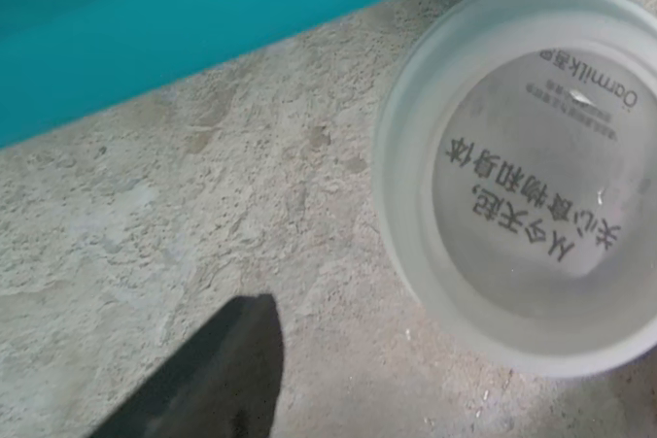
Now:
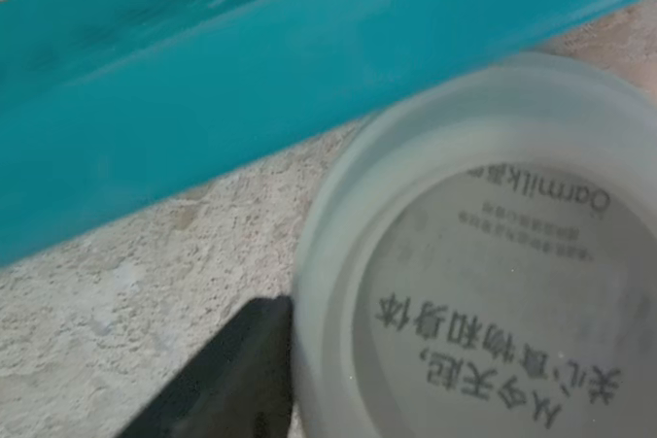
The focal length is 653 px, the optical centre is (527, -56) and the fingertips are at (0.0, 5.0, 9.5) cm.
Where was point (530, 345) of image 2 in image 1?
[560, 194]
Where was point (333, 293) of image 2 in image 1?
[427, 134]
